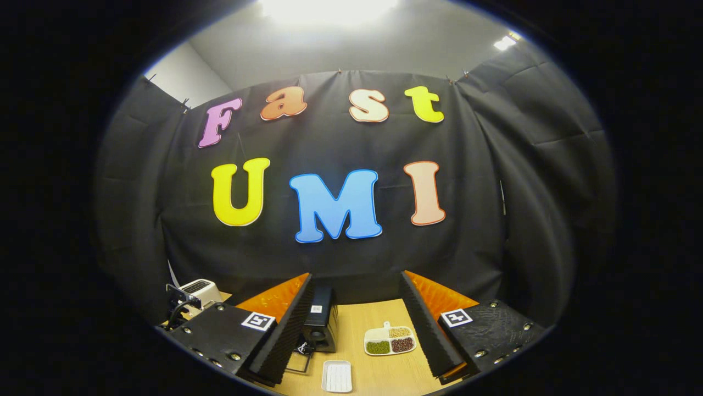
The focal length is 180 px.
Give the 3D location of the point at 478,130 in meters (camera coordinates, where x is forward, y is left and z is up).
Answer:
(0.654, -0.650, 0.414)

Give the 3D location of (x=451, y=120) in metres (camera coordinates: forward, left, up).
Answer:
(0.712, -0.518, 0.482)

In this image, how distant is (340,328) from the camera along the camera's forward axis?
471 mm

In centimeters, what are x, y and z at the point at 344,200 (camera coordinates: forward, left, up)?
(68.2, 3.2, 0.5)

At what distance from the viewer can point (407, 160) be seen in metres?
0.705

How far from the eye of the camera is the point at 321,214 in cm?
67.7

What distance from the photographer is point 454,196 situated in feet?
2.279

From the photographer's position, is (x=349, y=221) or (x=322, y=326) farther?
(x=349, y=221)

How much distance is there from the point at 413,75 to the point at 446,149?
1.943 feet

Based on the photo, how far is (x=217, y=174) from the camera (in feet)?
1.967

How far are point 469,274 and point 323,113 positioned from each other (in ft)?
3.634

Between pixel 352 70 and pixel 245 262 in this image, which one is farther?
pixel 352 70

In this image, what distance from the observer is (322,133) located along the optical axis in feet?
2.238

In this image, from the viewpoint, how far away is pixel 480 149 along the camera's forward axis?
65.6cm

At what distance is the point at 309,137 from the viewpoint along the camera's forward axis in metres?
0.677

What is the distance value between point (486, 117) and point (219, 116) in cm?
139.0

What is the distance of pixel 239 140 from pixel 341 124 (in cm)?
47.3

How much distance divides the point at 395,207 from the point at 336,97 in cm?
64.6

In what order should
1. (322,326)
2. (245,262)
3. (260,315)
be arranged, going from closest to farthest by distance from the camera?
(260,315) → (322,326) → (245,262)

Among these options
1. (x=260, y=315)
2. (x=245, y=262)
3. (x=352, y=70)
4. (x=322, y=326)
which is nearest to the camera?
(x=260, y=315)

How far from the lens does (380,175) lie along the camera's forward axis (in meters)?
0.696

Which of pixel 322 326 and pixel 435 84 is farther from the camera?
pixel 435 84

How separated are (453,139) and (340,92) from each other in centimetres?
61.9
